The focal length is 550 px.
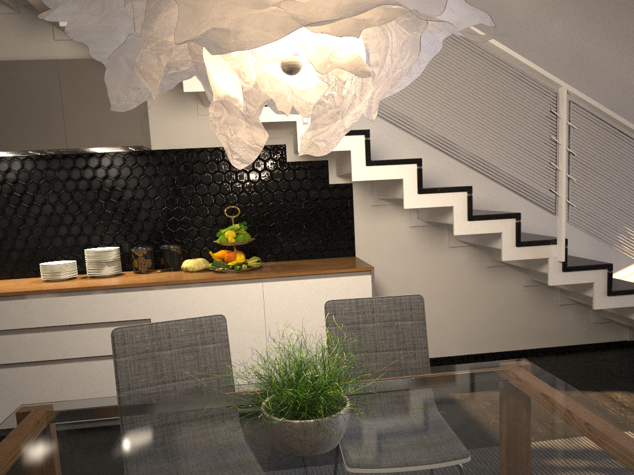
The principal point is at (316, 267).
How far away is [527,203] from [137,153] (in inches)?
113

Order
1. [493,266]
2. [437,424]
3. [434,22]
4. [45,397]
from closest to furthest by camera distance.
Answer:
[434,22]
[437,424]
[45,397]
[493,266]

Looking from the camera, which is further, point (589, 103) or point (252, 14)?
point (589, 103)

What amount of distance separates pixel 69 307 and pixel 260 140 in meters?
2.27

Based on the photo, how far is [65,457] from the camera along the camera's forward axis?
1.45m

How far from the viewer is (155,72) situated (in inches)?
51.8

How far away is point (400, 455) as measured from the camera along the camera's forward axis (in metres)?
1.37

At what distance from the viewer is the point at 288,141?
151 inches

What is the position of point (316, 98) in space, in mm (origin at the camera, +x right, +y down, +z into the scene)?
(-2, -449, 1456)

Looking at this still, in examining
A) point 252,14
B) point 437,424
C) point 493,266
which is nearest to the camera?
point 252,14

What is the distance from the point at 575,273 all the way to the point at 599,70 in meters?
1.78

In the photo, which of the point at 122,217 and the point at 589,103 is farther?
the point at 122,217

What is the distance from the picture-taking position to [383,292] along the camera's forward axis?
410 cm

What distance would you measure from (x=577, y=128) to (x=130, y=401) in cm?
277

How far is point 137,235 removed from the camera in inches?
150

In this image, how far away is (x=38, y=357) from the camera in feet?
10.7

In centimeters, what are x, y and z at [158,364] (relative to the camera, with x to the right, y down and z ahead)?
(-59, 36, 206)

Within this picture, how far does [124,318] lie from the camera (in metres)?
3.29

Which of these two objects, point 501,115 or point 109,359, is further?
point 109,359

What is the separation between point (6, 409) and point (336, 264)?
220cm

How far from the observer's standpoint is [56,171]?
3685 mm

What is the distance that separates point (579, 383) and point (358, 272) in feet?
5.60

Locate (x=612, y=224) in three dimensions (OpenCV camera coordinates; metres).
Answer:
(1.74, -0.26, 3.23)
